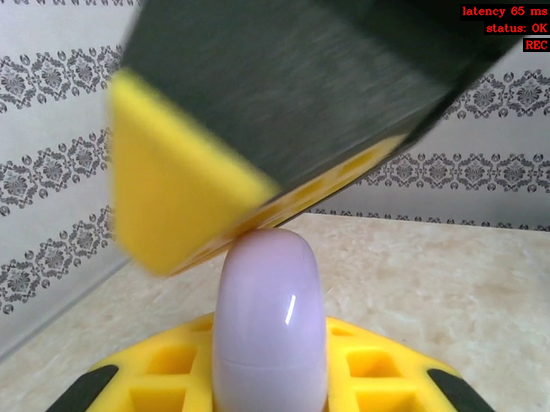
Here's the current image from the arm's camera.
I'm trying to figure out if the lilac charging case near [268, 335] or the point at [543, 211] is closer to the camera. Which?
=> The lilac charging case near [268, 335].
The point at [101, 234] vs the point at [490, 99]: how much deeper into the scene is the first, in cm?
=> Approximately 8.5 centimeters.
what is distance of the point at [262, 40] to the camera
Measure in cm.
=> Approximately 5.2 centimeters.
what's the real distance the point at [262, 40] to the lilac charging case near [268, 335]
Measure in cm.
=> Approximately 4.7 centimeters.
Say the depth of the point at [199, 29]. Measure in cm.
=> Approximately 5.3 centimeters.
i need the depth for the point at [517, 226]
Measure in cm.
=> Approximately 60.9 centimeters.
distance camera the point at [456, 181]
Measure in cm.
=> Approximately 62.0 centimeters.
